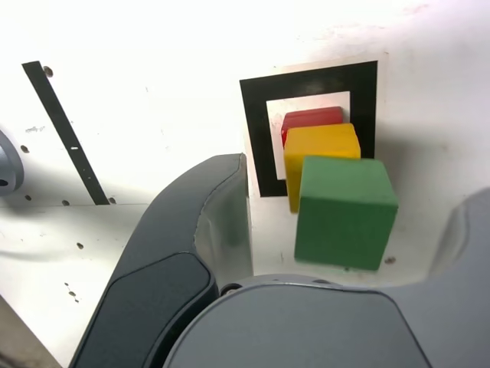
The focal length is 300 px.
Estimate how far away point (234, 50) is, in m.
0.216
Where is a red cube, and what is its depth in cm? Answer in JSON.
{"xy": [327, 115], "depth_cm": 21.0}
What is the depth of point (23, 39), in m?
0.247
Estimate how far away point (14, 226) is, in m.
0.386
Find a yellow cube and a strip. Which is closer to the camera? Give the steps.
Yellow cube: at (329, 141), depth ≈ 16.9 cm
Strip: at (33, 69), depth ≈ 25.9 cm
Comparison: 16.9 < 25.9
Answer: yellow cube
